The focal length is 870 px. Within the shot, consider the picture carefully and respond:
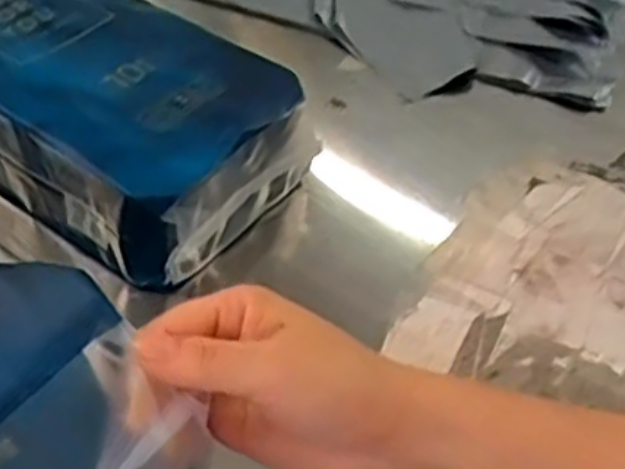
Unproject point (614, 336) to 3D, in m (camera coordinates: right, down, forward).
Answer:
(0.253, 0.085, 0.762)

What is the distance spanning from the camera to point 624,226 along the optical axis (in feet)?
2.806

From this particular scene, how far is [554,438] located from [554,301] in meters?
0.442

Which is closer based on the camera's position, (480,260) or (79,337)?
(79,337)

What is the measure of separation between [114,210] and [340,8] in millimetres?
449

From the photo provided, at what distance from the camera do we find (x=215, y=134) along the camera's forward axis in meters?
0.703

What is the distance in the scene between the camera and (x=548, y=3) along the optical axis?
3.583 feet

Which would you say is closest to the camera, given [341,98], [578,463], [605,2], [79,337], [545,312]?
[79,337]

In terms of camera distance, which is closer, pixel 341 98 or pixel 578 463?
pixel 578 463

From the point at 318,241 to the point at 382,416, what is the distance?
472mm

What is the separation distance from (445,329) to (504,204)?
0.589ft

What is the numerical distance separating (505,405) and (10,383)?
19.1 cm

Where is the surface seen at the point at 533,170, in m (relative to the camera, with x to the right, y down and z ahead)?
(0.227, -0.066, 0.913)

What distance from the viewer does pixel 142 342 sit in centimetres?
31.6

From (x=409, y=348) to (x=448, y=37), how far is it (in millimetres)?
438

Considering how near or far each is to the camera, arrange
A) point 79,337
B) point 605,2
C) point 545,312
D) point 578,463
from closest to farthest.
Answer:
point 79,337, point 578,463, point 545,312, point 605,2

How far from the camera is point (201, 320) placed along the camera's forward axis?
33.9cm

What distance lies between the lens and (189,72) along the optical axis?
75.7 centimetres

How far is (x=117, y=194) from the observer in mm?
673

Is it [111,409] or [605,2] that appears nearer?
[111,409]

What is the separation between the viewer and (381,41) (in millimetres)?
973

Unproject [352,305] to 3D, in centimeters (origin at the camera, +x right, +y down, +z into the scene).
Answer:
(3.6, 6.5, 80.6)

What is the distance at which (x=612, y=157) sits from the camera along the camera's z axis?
94.0 centimetres
